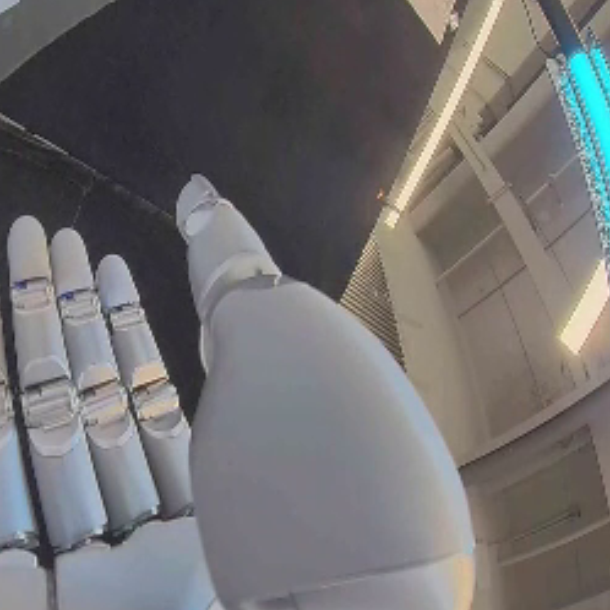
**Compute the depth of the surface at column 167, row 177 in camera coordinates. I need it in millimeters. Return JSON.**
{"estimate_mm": 924}

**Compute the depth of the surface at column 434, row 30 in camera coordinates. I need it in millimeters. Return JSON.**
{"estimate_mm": 1056}

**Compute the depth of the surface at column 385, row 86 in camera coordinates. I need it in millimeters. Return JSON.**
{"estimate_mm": 1086}

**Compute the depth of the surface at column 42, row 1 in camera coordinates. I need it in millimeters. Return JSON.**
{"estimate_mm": 254}

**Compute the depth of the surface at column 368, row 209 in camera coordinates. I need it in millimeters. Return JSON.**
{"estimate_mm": 1275}

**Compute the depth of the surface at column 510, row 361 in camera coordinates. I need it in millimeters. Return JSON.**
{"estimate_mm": 2442}

